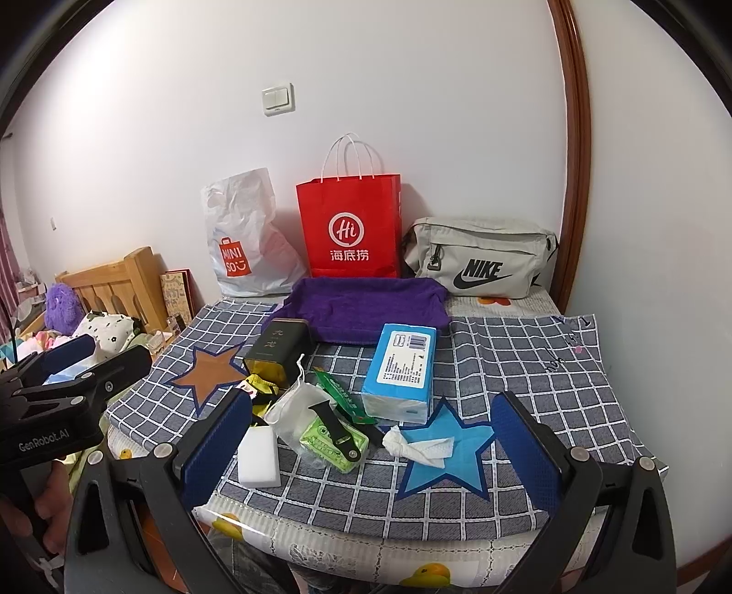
Query: If a strip of tape covers one side edge of the picture far enough to hide the green wet-wipe pack at (329, 384) but not the blue star at (463, 469), which edge is it on: left or right?
Result: Left.
Query: In a Ken Burns effect going from the green wet-wipe pack at (329, 384) to the blue star at (463, 469), does the view drift left or right?
Result: Right.
